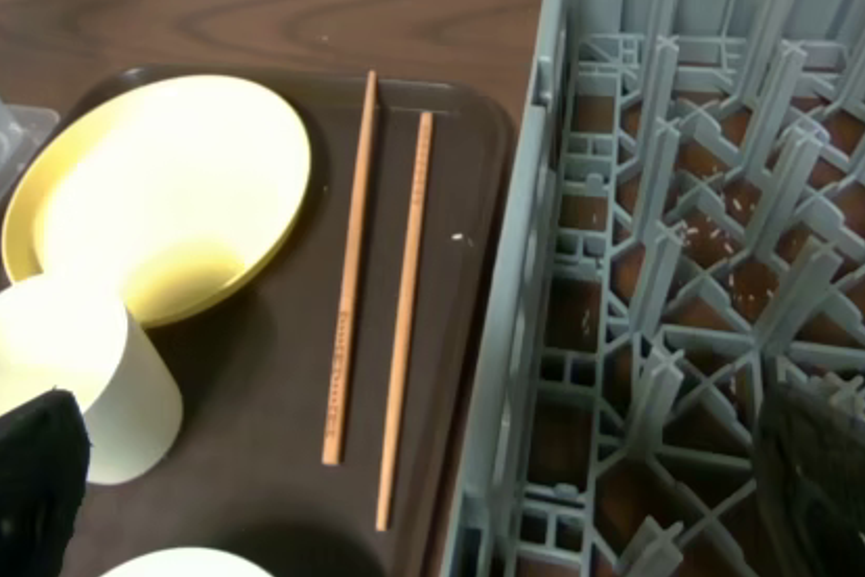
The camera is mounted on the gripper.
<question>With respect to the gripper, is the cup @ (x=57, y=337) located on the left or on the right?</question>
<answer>Left</answer>
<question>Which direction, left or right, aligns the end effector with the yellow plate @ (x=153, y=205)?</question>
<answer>Left</answer>
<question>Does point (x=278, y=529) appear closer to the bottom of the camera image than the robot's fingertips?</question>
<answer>Yes</answer>
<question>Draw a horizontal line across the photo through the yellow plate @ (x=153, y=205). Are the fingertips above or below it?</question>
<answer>Below</answer>
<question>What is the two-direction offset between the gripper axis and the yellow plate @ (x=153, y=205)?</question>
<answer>Left: 15.5 centimeters; down: 10.2 centimeters</answer>
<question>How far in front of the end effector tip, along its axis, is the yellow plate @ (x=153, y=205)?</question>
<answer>30.0 centimeters</answer>
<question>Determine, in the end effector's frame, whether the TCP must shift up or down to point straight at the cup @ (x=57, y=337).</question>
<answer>Down</answer>
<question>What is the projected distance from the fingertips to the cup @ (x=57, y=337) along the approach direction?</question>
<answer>16.3 centimeters</answer>
